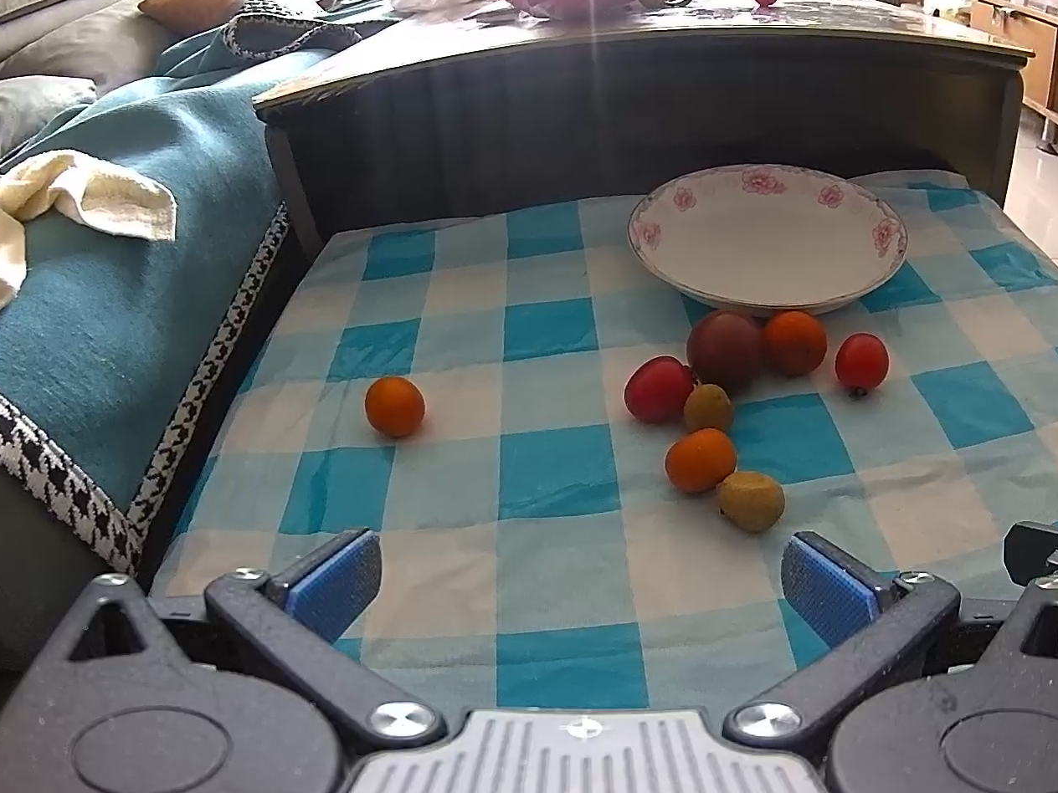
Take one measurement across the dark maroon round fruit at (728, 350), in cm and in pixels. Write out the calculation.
Physical size ~ 4.0 cm
Edge pixels: (690, 335), (764, 365)
Apparent size = sqrt((764 - 690)**2 + (365 - 335)**2) = 80 px
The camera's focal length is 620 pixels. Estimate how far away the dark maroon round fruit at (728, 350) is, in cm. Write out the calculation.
Distance = focal length * physical size / apparent size = 620 * 4.0 / 80 = 31.0 cm
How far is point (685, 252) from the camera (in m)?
0.40
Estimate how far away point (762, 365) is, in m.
0.33
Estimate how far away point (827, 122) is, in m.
0.43
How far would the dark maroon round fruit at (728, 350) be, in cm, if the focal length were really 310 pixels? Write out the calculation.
Distance = focal length * physical size / apparent size = 310 * 4.0 / 80 = 15.5 cm
